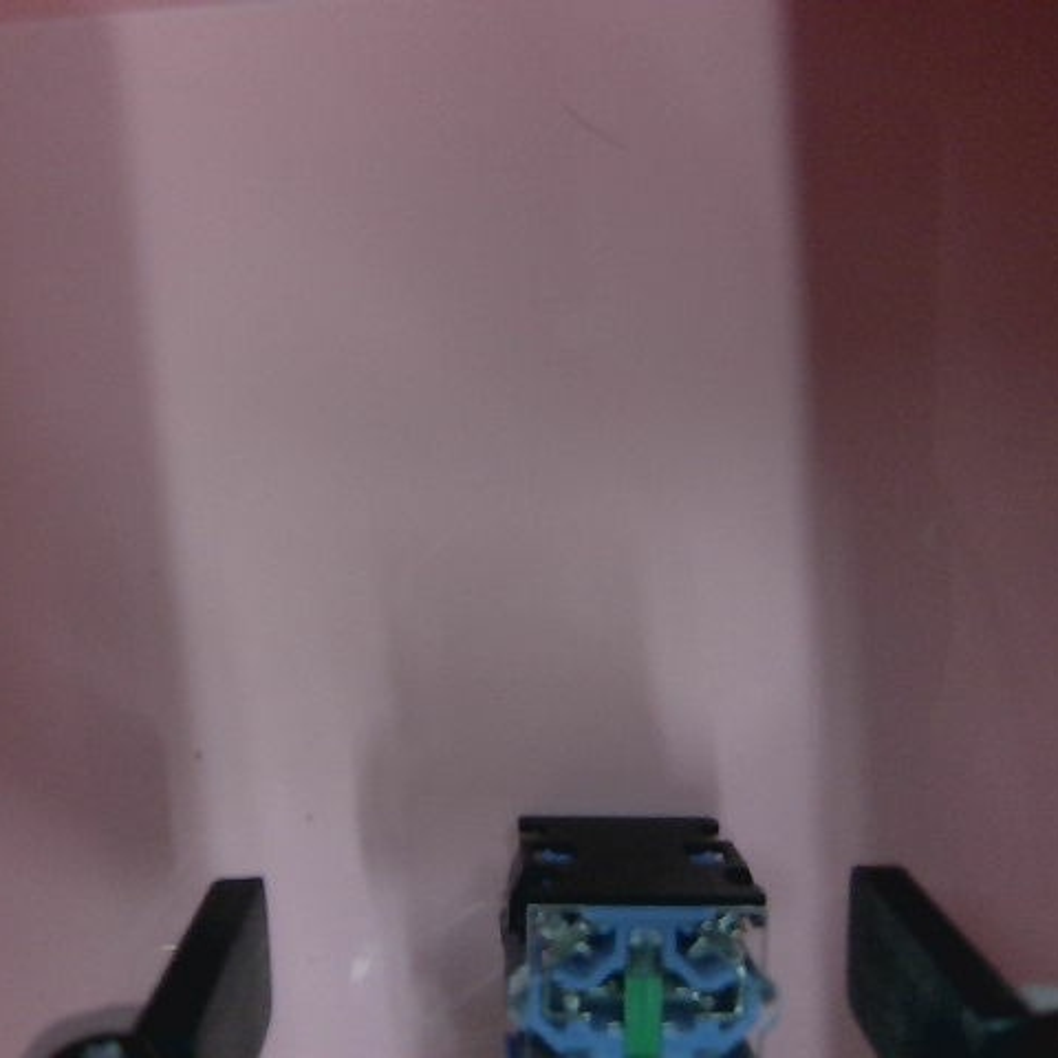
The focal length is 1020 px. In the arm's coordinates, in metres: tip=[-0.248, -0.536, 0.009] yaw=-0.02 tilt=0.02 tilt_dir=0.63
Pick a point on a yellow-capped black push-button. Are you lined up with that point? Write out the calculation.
Yellow-capped black push-button: pixel (640, 951)
Going straight down, the gripper lands at: (552, 901)
Gap right in the picture ≈ 0.010 m
Gap up in the picture ≈ 0.003 m
Picture right, in the arm's axes = (cos(yaw), sin(yaw)) = (cos(-0.02), sin(-0.02)) = (1.000, -0.020)
Picture up, in the arm's axes = (-sin(yaw), cos(yaw)) = (0.020, 1.000)
Move = gap right * picture right + gap up * picture up = 0.010 * (1.000, -0.020) + 0.003 * (0.020, 1.000) = (0.010, 0.003) m
Target = tip + move = (-0.248, -0.536) + (0.010, 0.003) = (-0.238, -0.533) m
Distance to move = sqrt(0.010^2 + 0.003^2) = 0.010 m
Lined up (within 0.02 m)? 0.010 < 0.02, so yes
